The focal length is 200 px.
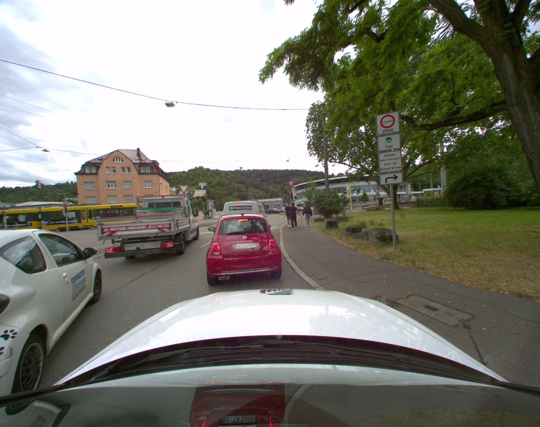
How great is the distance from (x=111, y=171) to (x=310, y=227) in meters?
50.2

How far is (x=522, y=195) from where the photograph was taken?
1947cm

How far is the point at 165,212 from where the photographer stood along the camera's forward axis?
8.15m

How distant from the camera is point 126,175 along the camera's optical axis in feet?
148

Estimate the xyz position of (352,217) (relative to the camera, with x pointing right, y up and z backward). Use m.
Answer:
(7.02, -0.49, -17.93)

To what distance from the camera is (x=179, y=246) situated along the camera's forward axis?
6773 millimetres

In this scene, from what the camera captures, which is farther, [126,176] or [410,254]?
[126,176]

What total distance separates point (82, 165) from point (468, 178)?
6437 cm

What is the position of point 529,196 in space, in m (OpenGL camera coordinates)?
(20.23, 1.23, -16.01)

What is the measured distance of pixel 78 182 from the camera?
4276cm

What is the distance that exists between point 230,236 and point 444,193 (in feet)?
92.4

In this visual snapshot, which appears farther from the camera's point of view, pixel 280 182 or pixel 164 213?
pixel 280 182

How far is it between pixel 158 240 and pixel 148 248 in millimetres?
1319

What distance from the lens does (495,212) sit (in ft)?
43.8

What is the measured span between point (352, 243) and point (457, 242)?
9.59ft

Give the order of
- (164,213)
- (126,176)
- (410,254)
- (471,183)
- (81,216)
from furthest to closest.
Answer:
(126,176) → (81,216) → (471,183) → (164,213) → (410,254)

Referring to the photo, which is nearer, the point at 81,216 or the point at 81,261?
the point at 81,261

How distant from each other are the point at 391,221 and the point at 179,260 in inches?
465

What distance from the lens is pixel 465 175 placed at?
69.0 ft

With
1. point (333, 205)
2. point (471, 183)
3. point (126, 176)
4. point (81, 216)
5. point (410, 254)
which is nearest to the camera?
point (410, 254)

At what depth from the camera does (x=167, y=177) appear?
59.0m

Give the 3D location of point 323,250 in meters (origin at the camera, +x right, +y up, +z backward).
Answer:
(1.64, -1.27, -6.71)

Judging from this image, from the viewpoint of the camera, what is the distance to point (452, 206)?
21.9m
